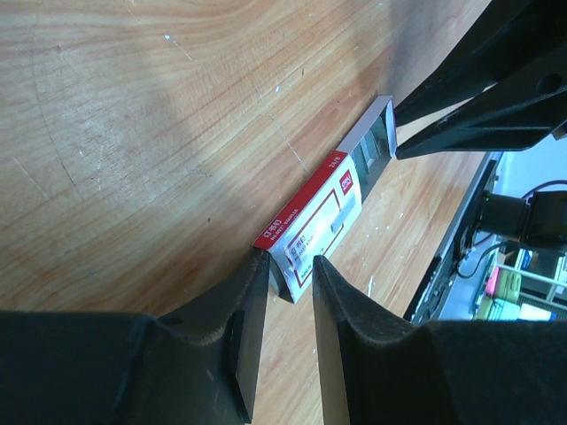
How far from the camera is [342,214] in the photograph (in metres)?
0.180

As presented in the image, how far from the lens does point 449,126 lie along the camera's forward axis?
0.185m

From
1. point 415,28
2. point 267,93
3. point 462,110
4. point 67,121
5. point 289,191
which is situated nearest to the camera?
point 67,121

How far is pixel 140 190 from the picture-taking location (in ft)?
0.331

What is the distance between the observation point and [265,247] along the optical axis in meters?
0.143

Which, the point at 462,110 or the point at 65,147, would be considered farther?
the point at 462,110

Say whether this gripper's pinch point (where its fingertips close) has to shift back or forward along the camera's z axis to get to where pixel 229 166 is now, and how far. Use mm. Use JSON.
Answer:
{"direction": "back", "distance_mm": 24}

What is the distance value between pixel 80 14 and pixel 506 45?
0.631 feet

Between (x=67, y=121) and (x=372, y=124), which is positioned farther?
(x=372, y=124)

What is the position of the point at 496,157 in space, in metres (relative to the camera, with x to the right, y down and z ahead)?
(0.359, -0.101, 0.593)

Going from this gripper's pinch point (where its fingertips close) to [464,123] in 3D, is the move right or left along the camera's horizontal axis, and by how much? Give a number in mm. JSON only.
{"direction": "right", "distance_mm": 93}

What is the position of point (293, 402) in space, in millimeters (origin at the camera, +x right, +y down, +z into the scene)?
(3, 115, 212)

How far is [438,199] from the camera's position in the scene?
0.370m

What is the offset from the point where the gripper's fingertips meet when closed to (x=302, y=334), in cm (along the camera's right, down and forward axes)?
(0.9, 5.0, 5.1)

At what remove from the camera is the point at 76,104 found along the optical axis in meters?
0.082

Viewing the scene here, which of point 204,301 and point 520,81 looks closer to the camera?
point 204,301

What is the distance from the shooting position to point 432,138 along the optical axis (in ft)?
0.629

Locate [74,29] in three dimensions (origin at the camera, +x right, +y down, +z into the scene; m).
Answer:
(-0.049, -0.043, 0.079)

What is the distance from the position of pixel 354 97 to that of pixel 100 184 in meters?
0.137

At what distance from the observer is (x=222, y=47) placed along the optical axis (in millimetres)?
111

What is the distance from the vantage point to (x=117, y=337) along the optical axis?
33 mm

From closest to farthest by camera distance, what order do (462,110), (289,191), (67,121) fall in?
(67,121)
(289,191)
(462,110)

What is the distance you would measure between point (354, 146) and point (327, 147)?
15 mm

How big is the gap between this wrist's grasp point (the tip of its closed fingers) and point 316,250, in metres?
0.023

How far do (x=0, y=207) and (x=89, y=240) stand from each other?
2.1 cm

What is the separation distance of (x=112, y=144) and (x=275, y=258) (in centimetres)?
7.7

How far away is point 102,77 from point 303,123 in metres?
0.087
